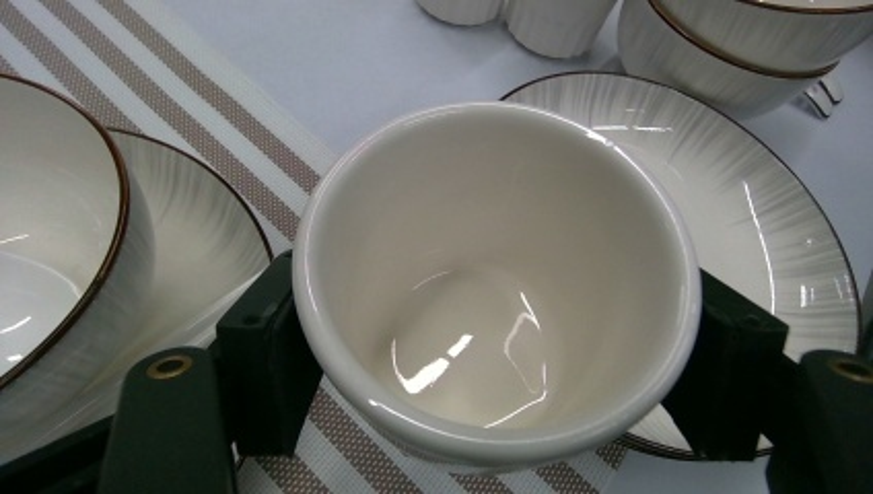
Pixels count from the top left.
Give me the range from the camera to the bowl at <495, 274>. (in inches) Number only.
4.8
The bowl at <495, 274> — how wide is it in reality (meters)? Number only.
0.063
